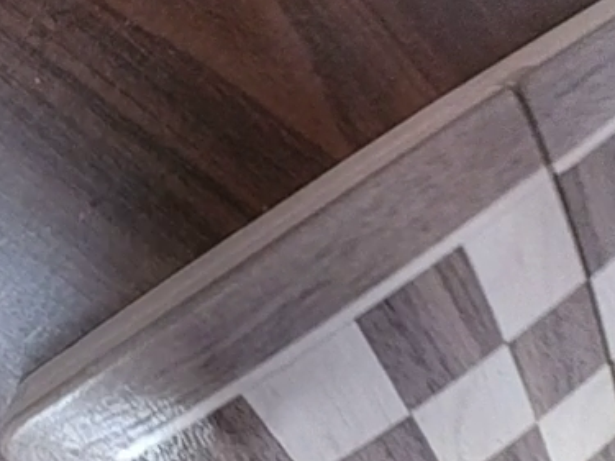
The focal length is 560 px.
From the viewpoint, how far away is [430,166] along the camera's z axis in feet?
0.380

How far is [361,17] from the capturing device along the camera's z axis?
13.1 centimetres

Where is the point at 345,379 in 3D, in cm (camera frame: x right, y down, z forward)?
(0.9, 3.3, 12.1)

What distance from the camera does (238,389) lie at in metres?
0.115

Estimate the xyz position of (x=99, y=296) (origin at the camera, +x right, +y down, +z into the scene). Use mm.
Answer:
(-50, 16, 128)

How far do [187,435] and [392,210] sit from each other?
2.59 inches

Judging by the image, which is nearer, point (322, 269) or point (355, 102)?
point (322, 269)

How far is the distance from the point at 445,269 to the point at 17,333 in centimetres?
10.4

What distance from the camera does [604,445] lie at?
15.3 centimetres

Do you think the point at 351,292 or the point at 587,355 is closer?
the point at 351,292

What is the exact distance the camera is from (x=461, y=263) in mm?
123

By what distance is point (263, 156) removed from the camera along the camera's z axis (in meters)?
0.132

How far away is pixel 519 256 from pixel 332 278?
1.85 inches

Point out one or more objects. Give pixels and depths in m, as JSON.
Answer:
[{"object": "board", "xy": [368, 263], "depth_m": 0.117}]

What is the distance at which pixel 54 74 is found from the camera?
11.5 cm

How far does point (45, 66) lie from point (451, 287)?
4.15 inches

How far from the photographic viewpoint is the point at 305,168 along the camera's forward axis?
135 millimetres

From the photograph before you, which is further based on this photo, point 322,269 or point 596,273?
point 596,273
